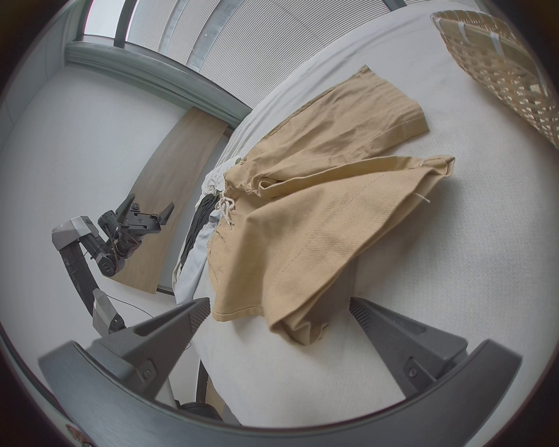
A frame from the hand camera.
Which sits in front relative to the camera, the spot at (278, 346) or the spot at (402, 243)?
Answer: spot at (402, 243)
I'd like the distance from the camera to the spot at (416, 221). (in metres) Just the number.
Answer: 0.082
Which is nearest the camera out of the spot at (338, 315) and the spot at (204, 353)?
Answer: spot at (338, 315)
Distance from camera: which is greater, the spot at (247, 309) or the spot at (195, 182)?
Answer: spot at (195, 182)
How far does the spot at (204, 353) sit from the spot at (338, 315), in metres? Just the number.
Answer: 0.328
Q: distance between the spot at (402, 243) and the spot at (416, 221), in metres? Just the number.
Answer: 0.019
